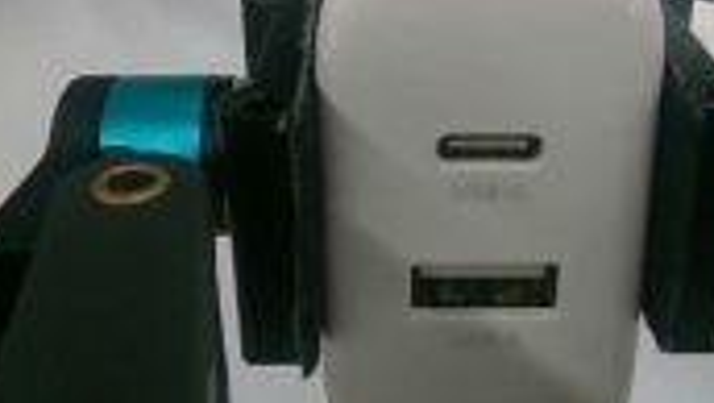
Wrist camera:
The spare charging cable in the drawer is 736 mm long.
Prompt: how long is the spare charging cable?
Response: The spare charging cable is 736 mm long.

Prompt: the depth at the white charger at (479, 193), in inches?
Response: 4 inches

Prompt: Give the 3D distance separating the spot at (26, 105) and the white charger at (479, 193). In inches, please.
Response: 11 inches

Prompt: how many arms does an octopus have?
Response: Eight.

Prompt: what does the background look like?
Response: A plain, pale grey surface.

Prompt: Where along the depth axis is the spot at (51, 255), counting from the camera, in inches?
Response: 3 inches

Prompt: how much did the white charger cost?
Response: Can't tell from the photo.

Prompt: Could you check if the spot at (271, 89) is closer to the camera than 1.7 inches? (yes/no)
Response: no

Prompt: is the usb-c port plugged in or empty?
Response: The USB-C port is empty.

